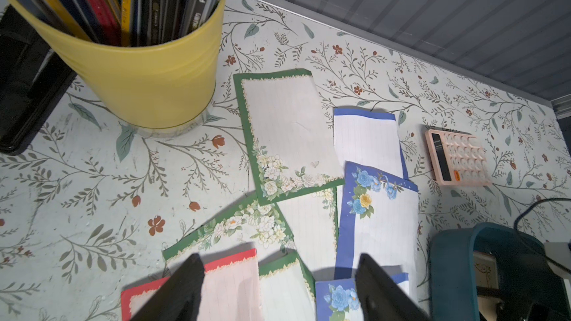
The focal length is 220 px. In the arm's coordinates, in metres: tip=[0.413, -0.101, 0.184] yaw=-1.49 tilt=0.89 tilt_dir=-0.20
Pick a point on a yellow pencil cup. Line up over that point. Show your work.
Yellow pencil cup: pixel (154, 83)
Going straight down, the gripper lands at: (229, 245)
Error right in the picture ~ -0.071 m
Error up in the picture ~ 0.095 m
Picture right, in the arm's axes = (cos(yaw), sin(yaw)) = (cos(-1.49), sin(-1.49)) = (0.081, -0.997)
Picture up, in the arm's axes = (-sin(yaw), cos(yaw)) = (0.997, 0.081)
Move = error right * picture right + error up * picture up = -0.071 * (0.081, -0.997) + 0.095 * (0.997, 0.081) = (0.089, 0.078) m
Target = tip + move = (0.413, -0.101) + (0.089, 0.078) = (0.502, -0.023) m
Length of the move = sqrt(0.089**2 + 0.078**2) = 0.118 m
Lined up before moving (within 0.02 m)? 0.118 >= 0.02, so no
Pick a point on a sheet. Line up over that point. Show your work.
Sheet: pixel (295, 167)
Going straight down, the gripper lands at: (229, 245)
Error right in the picture ~ 0.078 m
Error up in the picture ~ 0.086 m
Picture right, in the arm's axes = (cos(yaw), sin(yaw)) = (cos(-1.49), sin(-1.49)) = (0.081, -0.997)
Picture up, in the arm's axes = (-sin(yaw), cos(yaw)) = (0.997, 0.081)
Move = error right * picture right + error up * picture up = 0.078 * (0.081, -0.997) + 0.086 * (0.997, 0.081) = (0.092, -0.071) m
Target = tip + move = (0.413, -0.101) + (0.092, -0.071) = (0.505, -0.172) m
Length of the move = sqrt(0.092**2 + (-0.071)**2) = 0.116 m
Lined up before moving (within 0.02 m)? 0.116 >= 0.02, so no
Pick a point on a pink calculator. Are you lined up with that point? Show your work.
Pink calculator: pixel (458, 153)
Going straight down, the gripper lands at: (229, 245)
Error right in the picture ~ 0.368 m
Error up in the picture ~ 0.127 m
Picture right, in the arm's axes = (cos(yaw), sin(yaw)) = (cos(-1.49), sin(-1.49)) = (0.081, -0.997)
Picture up, in the arm's axes = (-sin(yaw), cos(yaw)) = (0.997, 0.081)
Move = error right * picture right + error up * picture up = 0.368 * (0.081, -0.997) + 0.127 * (0.997, 0.081) = (0.156, -0.357) m
Target = tip + move = (0.413, -0.101) + (0.156, -0.357) = (0.569, -0.458) m
Length of the move = sqrt(0.156**2 + (-0.357)**2) = 0.390 m
Lined up (within 0.02 m)? 0.390 >= 0.02, so no
